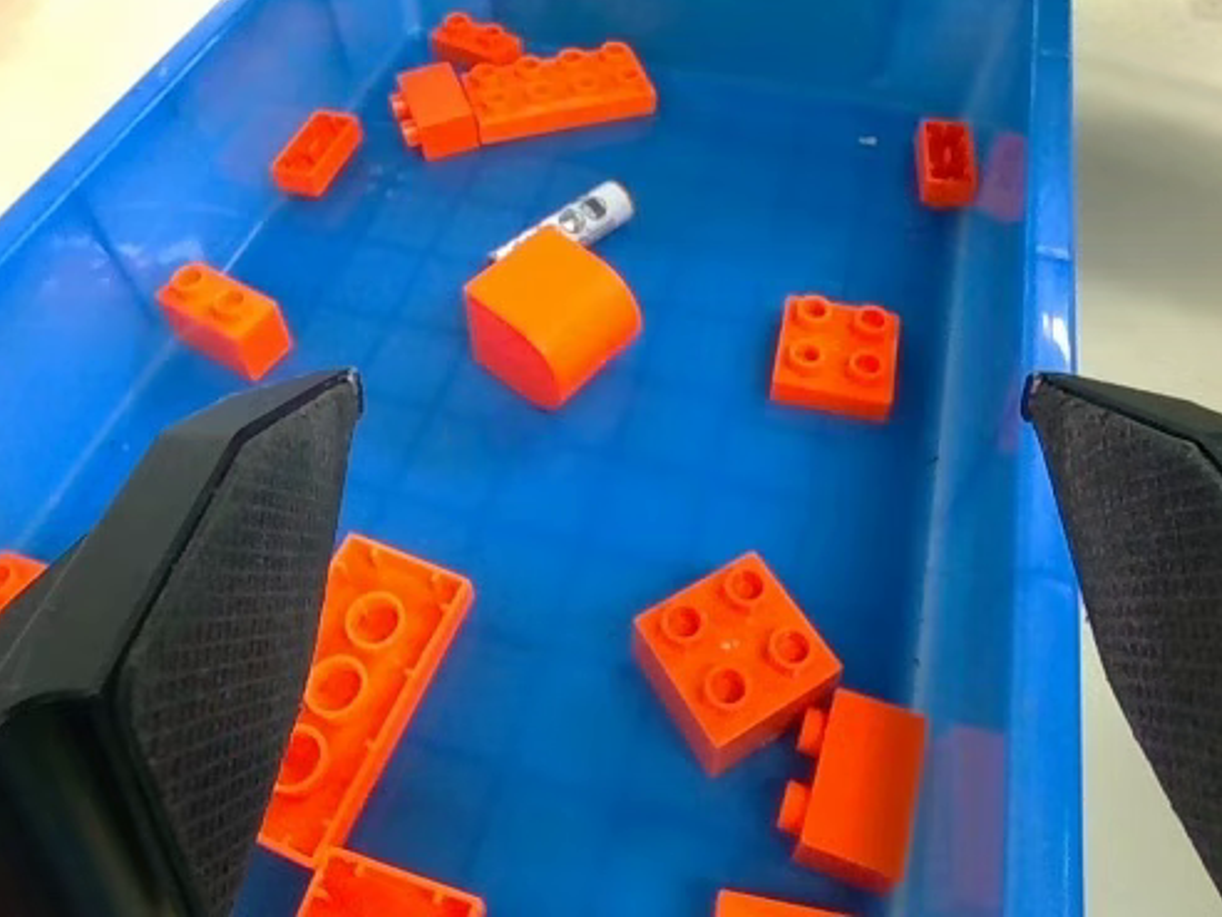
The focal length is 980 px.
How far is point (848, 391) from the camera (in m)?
0.243
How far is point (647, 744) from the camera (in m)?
0.195
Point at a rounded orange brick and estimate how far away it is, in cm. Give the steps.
Location: (552, 321)
Edge pixels: (488, 369), (603, 262)
Size in pixels = sqrt((603 - 488)^2 + (369 - 262)^2) = 157 px
Physical size ≈ 4.0 cm
Distance = focal length * physical size / size in pixels = 980 * 4.0 / 157 = 25.0 cm
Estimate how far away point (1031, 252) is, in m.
0.204
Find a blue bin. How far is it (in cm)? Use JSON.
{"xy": [1041, 244], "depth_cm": 20.5}
